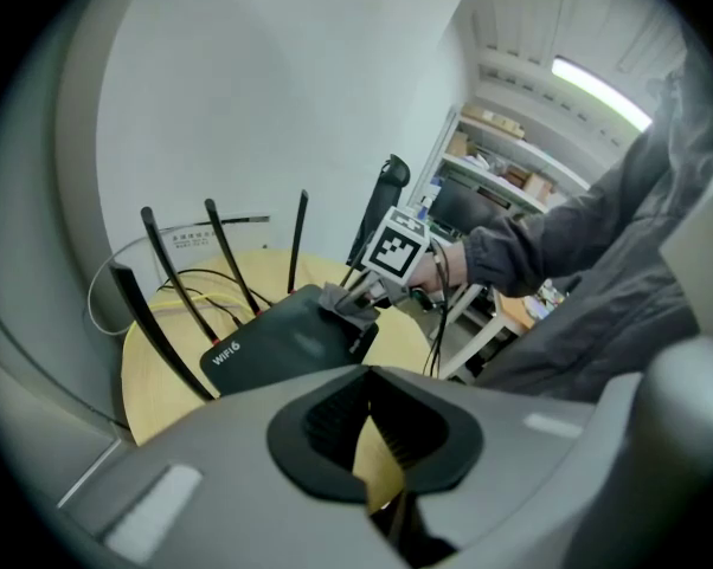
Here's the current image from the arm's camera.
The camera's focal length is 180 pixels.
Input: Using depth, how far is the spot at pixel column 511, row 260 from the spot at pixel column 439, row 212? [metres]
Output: About 1.465 m
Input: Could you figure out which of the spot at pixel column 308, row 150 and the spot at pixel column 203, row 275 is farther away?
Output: The spot at pixel column 308, row 150
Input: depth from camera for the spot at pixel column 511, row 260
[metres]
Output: About 0.188 m
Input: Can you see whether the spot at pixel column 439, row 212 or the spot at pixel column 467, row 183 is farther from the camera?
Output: The spot at pixel column 467, row 183
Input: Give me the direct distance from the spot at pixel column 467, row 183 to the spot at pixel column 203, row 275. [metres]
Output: About 2.543 m
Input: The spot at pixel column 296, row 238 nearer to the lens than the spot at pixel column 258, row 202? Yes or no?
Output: Yes
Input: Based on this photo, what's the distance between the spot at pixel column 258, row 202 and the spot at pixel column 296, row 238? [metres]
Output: About 0.271 m
